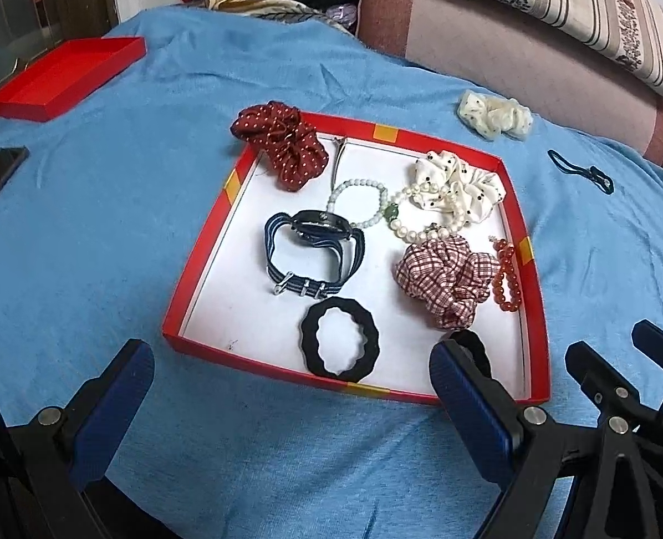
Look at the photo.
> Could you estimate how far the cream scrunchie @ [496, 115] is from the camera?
The camera is 0.392m from the cream scrunchie @ [496, 115].
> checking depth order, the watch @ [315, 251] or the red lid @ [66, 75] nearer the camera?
The watch is in front.
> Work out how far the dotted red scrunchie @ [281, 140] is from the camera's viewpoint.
About 0.282m from the camera.
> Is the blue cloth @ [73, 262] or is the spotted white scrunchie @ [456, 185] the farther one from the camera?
The spotted white scrunchie is farther.
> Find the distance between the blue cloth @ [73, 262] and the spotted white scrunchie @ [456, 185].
Best guess: 0.348m.
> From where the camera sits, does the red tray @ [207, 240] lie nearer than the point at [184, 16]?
yes
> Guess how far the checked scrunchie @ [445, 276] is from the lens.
It's about 0.228m away.
